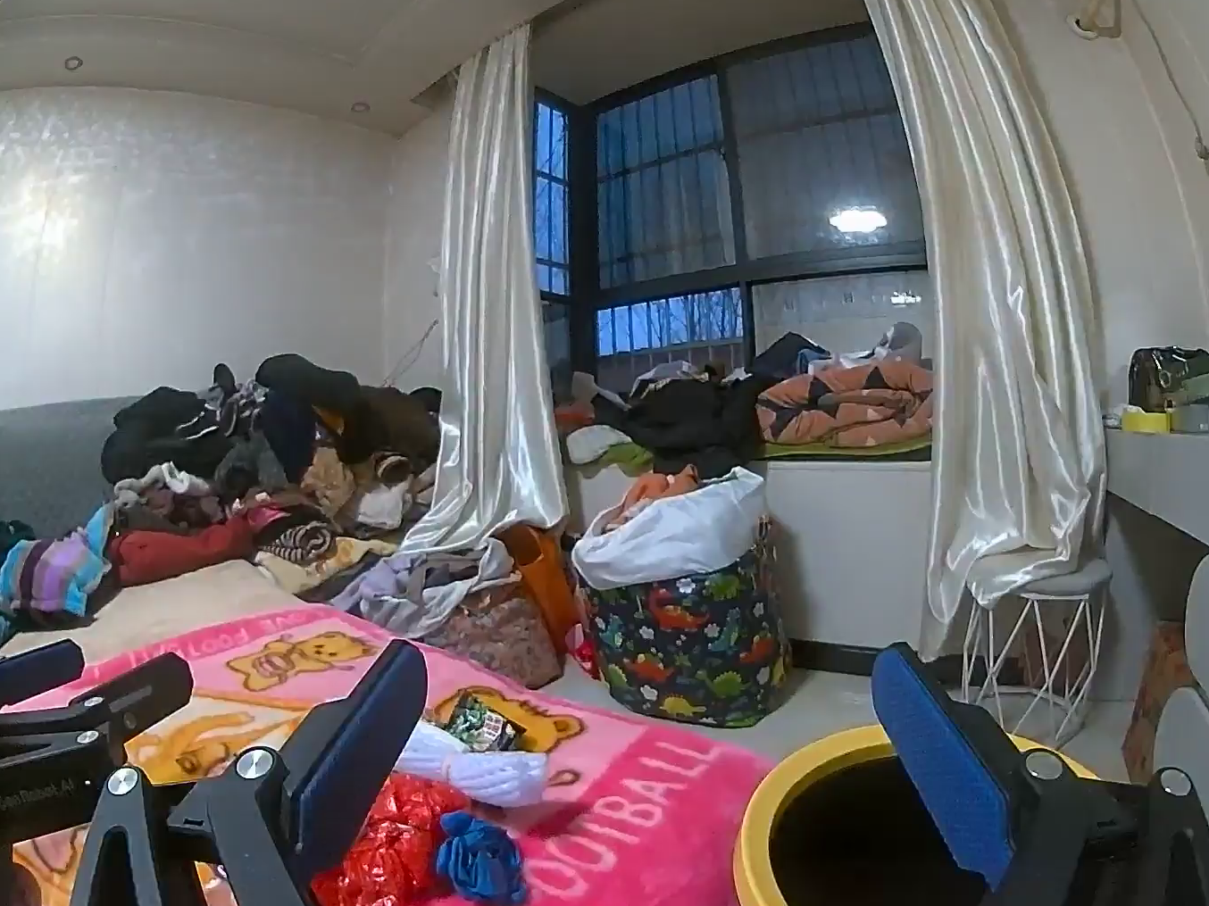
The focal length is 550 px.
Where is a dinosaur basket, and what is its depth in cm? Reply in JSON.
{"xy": [691, 649], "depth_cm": 126.0}
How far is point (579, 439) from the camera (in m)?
1.954
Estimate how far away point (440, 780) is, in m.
0.322
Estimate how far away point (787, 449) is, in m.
1.540
